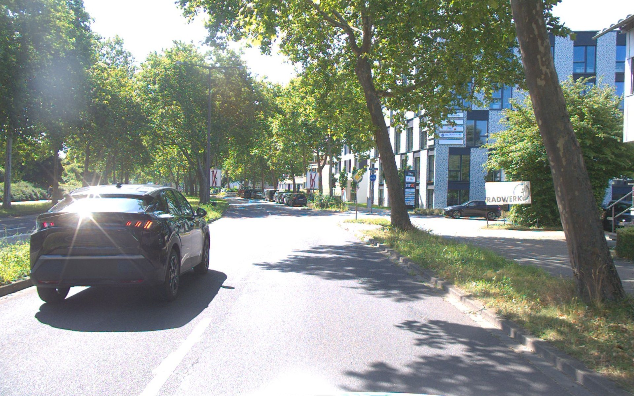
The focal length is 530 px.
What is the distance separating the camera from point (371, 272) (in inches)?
436

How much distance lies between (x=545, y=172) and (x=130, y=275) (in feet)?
92.2

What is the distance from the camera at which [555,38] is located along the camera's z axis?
628 cm

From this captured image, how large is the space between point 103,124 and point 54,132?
3847mm

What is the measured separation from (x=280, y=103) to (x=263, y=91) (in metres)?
2.03

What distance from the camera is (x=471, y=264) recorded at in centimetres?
1109

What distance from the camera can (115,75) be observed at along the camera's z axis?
156ft

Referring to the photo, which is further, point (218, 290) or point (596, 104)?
point (596, 104)

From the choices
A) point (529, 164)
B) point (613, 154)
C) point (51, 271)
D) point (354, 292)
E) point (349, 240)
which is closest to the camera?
point (51, 271)

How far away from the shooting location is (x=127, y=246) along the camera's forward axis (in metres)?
6.42

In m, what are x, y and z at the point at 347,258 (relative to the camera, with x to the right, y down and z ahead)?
(0.64, 1.52, 13.25)

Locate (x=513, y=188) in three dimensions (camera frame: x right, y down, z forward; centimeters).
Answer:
(1048, -32, 2918)

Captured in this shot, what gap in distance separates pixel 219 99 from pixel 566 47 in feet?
154

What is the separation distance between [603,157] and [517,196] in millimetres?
4777

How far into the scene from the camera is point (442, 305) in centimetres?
763

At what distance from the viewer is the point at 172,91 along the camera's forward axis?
152 feet

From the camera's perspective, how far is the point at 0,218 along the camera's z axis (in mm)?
32431

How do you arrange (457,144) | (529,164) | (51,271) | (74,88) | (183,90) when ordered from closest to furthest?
(51,271), (529,164), (74,88), (183,90), (457,144)

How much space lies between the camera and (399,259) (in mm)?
13247

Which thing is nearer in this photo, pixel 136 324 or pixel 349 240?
pixel 136 324

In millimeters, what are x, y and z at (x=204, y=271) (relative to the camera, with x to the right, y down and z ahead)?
(-2200, 1363, 9990)

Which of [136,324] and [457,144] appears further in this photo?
[457,144]

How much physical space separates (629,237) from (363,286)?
9134 mm
